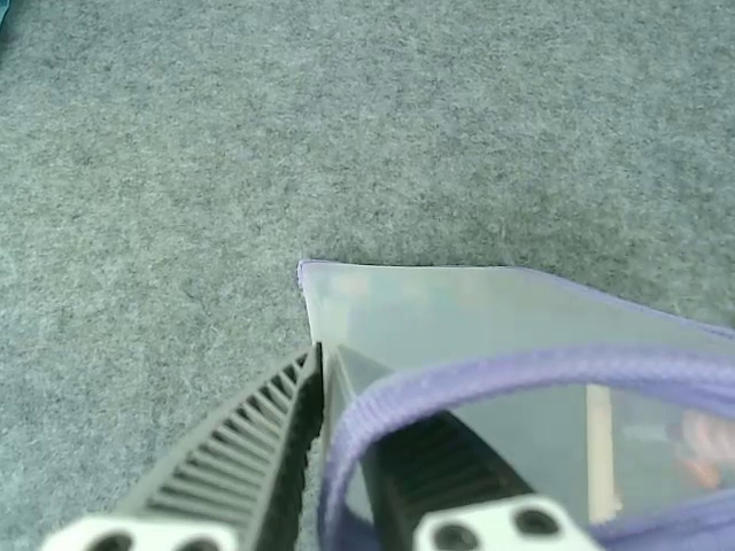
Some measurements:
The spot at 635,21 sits 36.0 centimeters from the camera.
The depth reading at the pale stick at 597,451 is 25.7 centimeters.
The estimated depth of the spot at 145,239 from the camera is 29.8 centimeters.
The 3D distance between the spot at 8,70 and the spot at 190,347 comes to 21.9 centimeters.
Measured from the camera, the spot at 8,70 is 32.8 centimeters away.
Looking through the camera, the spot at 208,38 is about 34.0 centimeters away.
